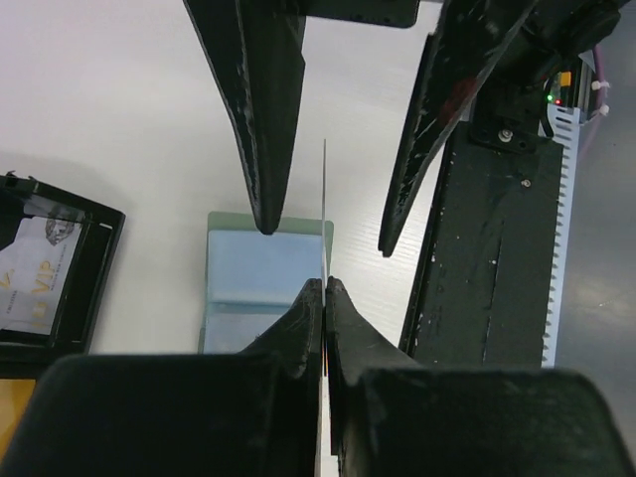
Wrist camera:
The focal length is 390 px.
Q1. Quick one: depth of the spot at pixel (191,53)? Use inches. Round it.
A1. 15 in from the camera.

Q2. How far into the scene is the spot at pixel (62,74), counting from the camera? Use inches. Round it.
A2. Around 15 in.

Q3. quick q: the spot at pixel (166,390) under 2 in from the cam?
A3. Yes

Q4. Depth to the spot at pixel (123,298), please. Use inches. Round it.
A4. 13 in from the camera.

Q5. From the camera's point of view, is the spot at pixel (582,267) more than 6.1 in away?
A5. Yes

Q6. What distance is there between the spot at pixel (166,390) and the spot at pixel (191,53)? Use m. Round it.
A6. Looks like 0.42 m.

